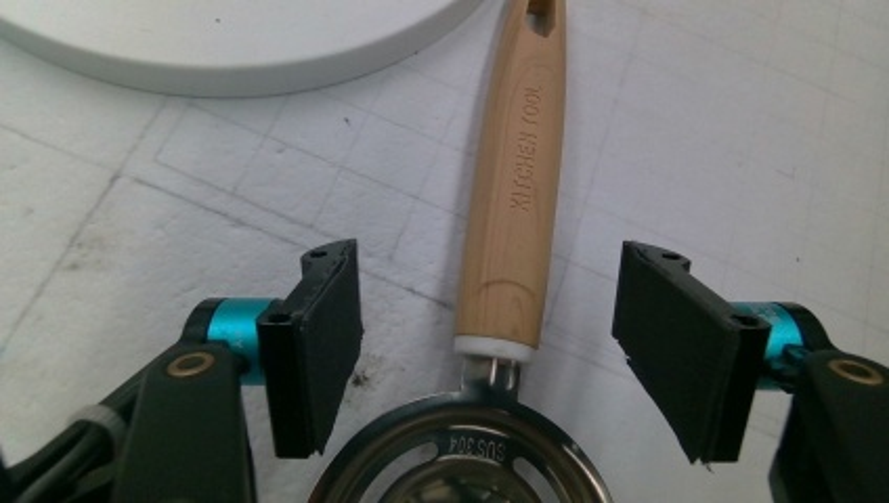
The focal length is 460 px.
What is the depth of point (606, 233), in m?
0.14
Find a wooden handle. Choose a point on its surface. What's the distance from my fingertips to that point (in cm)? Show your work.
Where the fingertips would meet: pixel (486, 277), depth ≈ 11.2 cm
Wooden handle: pixel (508, 250), depth ≈ 10.9 cm
Forward = object depth - fingertip depth = 10.9 - 11.2 = -0.3 cm
Right of the fingertips ≈ 0.5 cm
Down from the fingertips ≈ -0.7 cm
Total distance = sqrt(forward^2 + right^2 + down^2) = sqrt((-0.3)^2 + 0.5^2 + (-0.7)^2) = 0.9 cm
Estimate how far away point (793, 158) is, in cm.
15.1
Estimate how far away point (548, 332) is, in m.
0.12
